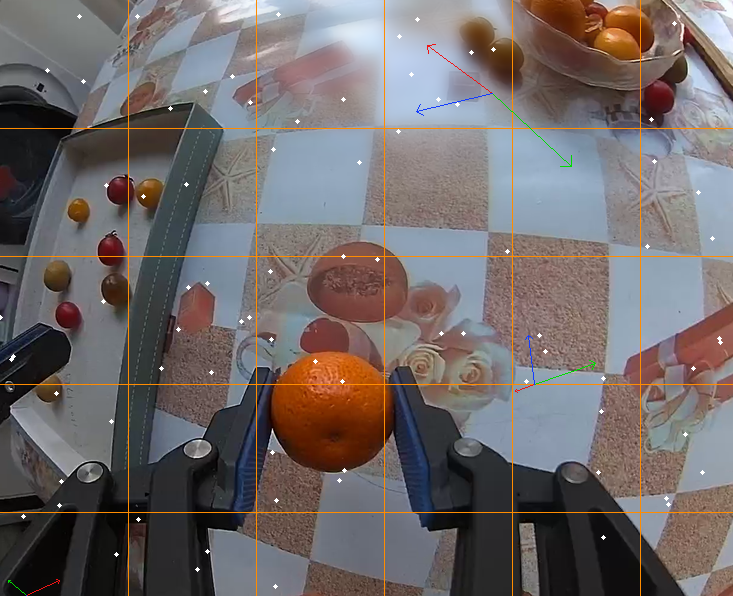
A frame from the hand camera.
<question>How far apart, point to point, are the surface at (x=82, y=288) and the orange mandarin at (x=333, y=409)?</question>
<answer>Estimated: 278 millimetres.</answer>
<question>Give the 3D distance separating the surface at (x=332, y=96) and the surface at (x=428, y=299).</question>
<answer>I'd say 145 millimetres.</answer>
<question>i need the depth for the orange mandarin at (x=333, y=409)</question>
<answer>I'd estimate 94 millimetres.</answer>
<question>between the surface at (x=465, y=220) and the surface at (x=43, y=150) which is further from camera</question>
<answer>The more distant is the surface at (x=43, y=150).</answer>
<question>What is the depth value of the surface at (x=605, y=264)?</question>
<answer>It's 159 millimetres away.</answer>
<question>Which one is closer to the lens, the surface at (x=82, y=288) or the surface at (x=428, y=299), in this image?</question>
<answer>The surface at (x=428, y=299) is in front.</answer>
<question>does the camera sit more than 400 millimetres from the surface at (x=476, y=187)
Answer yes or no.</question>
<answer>No.</answer>
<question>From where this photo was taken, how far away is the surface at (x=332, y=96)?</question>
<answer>Around 215 millimetres.</answer>
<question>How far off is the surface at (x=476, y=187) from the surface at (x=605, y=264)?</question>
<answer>Close to 79 millimetres.</answer>
